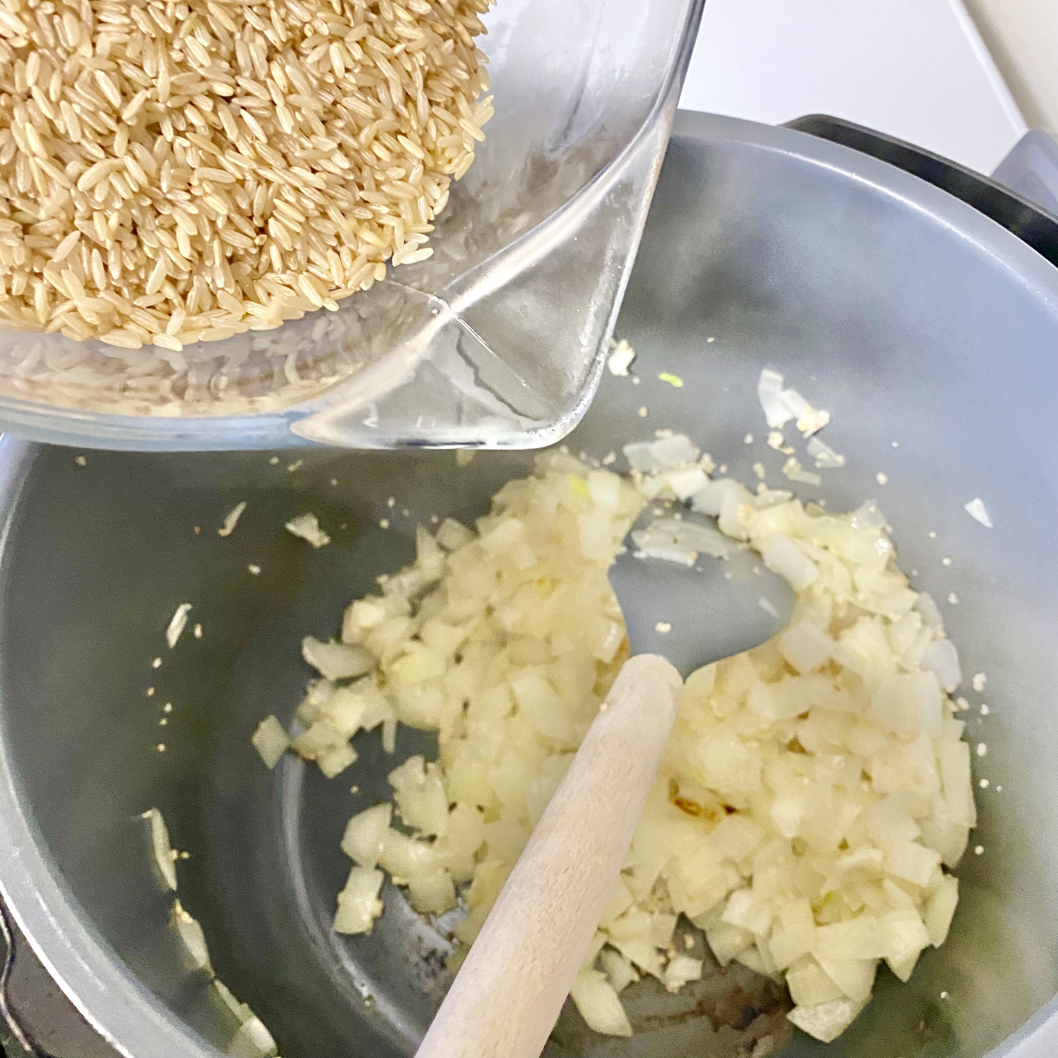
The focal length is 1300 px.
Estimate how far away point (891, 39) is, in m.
0.374
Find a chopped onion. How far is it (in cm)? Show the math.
Position in the image: (733, 759)
Endpoints: (310, 642), (966, 827)
Span in pixels = sqrt((966 - 310)**2 + (827 - 642)**2) = 682 px
Actual span ~ 17.5 cm
Depth = focal length * actual span / span in pixels = 1300 * 17.5 / 682 = 33.4 cm
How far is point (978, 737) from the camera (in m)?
0.319
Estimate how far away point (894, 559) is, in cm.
34.0
